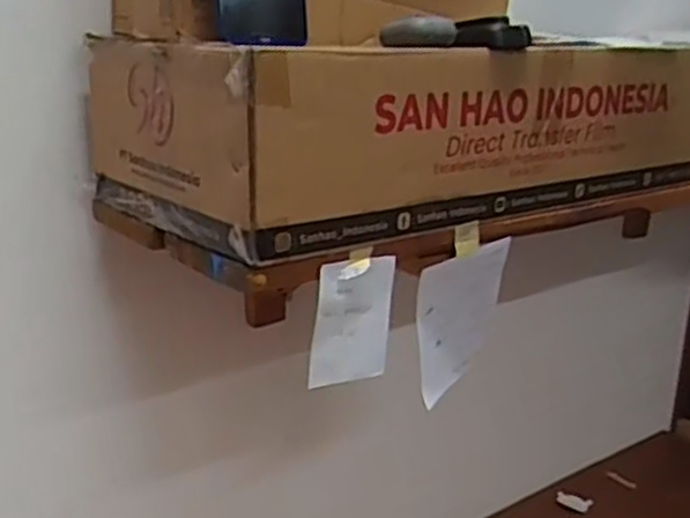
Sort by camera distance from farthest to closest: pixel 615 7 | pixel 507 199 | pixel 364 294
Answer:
pixel 615 7, pixel 507 199, pixel 364 294

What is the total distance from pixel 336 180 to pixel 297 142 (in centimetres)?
4.9

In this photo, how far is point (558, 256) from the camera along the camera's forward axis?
138.1 centimetres

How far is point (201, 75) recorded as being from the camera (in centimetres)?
59.7

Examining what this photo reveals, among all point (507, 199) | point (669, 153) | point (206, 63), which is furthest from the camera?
point (669, 153)

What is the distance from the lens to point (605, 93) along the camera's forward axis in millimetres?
793

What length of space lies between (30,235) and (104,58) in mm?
296

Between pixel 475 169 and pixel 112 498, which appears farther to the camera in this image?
pixel 112 498

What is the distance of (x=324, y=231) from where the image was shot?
0.625 metres

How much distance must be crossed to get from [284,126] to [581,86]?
333 mm

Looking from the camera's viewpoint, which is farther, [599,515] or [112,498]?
[599,515]

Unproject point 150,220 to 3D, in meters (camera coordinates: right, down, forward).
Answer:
(-0.169, -0.034, 0.712)

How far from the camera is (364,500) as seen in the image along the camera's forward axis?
1.259 m

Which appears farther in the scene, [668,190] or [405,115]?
[668,190]

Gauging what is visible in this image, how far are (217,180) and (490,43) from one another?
267 millimetres

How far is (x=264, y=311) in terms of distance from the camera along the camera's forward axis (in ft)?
3.199

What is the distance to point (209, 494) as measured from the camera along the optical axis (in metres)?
1.104

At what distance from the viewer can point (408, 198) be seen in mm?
670

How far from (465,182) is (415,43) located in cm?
12.9

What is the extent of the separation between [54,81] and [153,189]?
0.293 m

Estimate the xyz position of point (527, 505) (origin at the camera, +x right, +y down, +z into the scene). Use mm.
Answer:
(318, 429, 1420)

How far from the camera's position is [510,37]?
2.282 ft

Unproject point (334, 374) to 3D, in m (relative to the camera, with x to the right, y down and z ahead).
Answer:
(-0.009, 0.094, 0.670)
